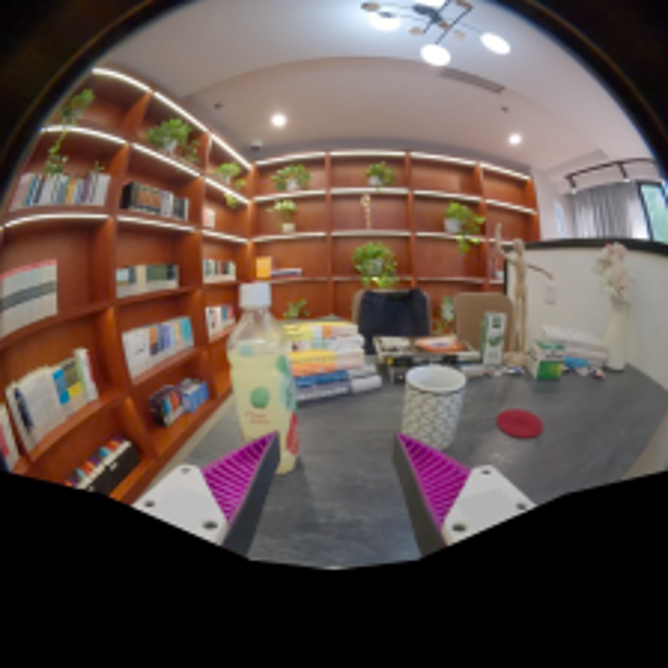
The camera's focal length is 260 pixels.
Is the spot at pixel (326, 442) further away from the camera than the spot at pixel (404, 222)? Yes or no? Answer: No.
Give the depth of the spot at pixel (353, 260) relative to the camera. Give it in meters. Leave out the unit. Answer: 2.397
please estimate depth for the spot at pixel (177, 475)
Give it in meters. Leave out the unit. Answer: 0.079
